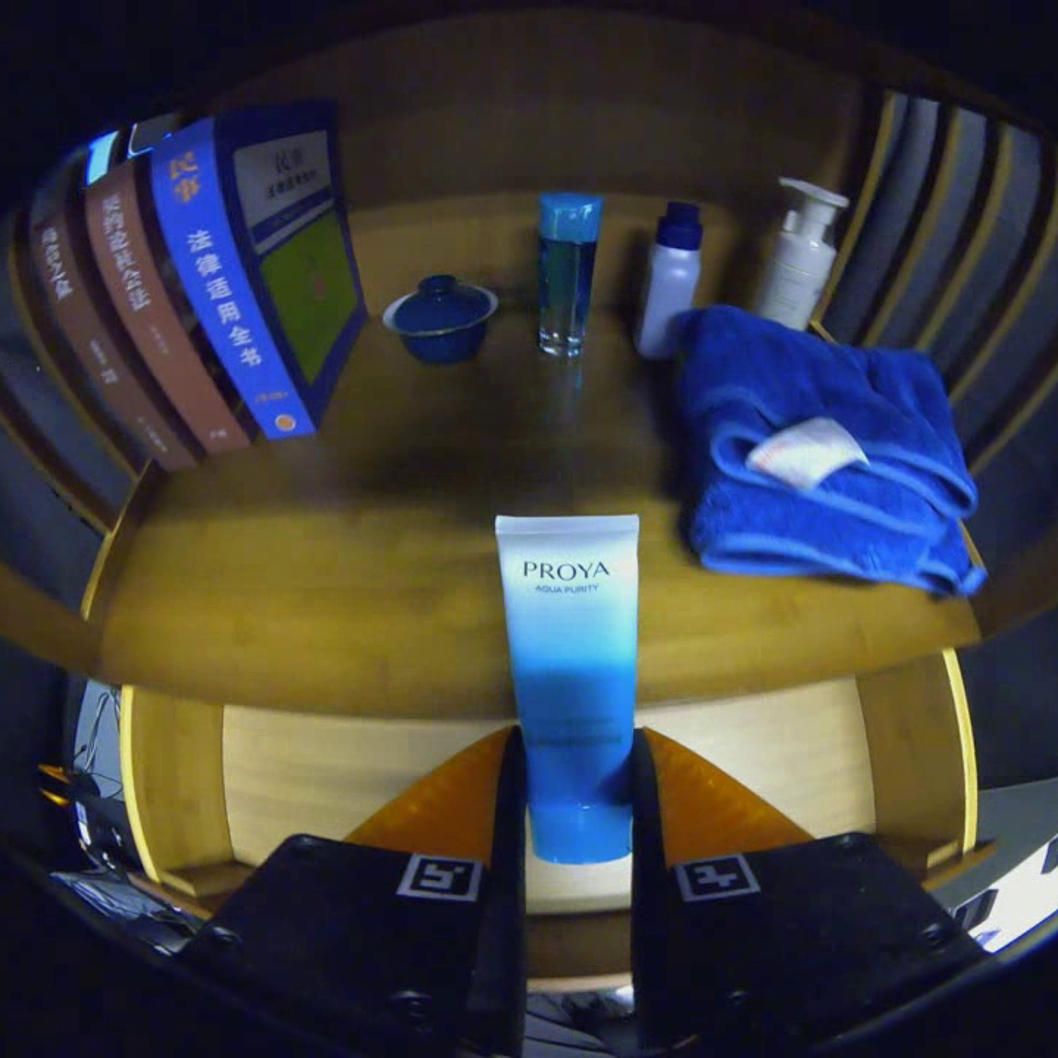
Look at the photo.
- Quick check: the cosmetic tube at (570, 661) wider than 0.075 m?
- No
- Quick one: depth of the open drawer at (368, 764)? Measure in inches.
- 10.5 in, roughly.
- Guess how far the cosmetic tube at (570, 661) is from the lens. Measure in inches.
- About 4.6 in from the camera.
